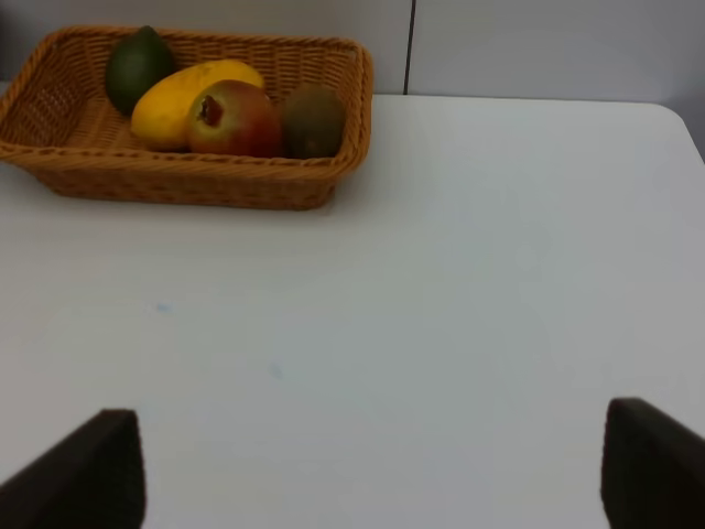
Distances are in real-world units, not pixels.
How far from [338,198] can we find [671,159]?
31.2 cm

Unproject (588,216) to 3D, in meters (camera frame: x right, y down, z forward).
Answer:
(0.199, -0.044, 0.562)

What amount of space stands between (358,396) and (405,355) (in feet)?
0.153

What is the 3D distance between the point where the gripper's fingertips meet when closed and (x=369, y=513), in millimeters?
285

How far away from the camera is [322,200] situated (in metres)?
0.547

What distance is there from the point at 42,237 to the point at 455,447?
0.356 metres

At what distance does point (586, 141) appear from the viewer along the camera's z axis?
2.079 feet

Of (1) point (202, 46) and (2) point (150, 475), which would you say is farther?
(1) point (202, 46)

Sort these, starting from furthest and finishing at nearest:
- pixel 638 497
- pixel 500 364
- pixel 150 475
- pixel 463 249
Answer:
pixel 463 249
pixel 500 364
pixel 150 475
pixel 638 497

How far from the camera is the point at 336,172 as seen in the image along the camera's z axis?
1.626ft

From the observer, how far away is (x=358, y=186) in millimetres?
582

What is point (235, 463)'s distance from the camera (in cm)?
40.2

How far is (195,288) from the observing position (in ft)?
1.630

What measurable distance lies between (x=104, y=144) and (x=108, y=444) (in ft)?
1.800

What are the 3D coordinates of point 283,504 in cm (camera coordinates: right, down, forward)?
(-3.9, 13.6, 38.5)

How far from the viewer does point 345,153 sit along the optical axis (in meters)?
0.512

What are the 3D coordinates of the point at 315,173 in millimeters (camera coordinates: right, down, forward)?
(-27, -71, 494)

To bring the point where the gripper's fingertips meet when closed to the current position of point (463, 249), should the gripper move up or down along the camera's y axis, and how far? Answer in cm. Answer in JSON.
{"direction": "up", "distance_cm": 4.6}

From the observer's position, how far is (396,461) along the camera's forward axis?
0.406 metres

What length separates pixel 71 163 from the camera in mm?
491

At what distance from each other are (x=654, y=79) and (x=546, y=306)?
1.021 feet

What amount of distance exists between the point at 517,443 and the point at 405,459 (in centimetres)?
7.1

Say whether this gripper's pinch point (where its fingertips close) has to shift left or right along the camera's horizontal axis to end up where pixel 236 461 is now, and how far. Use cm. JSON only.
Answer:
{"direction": "left", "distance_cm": 7.4}

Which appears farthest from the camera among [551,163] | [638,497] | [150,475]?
[551,163]

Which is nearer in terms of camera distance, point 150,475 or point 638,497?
point 638,497

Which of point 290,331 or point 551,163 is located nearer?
point 290,331

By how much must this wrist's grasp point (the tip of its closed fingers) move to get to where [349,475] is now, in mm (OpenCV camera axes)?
(-6, 93, 278)
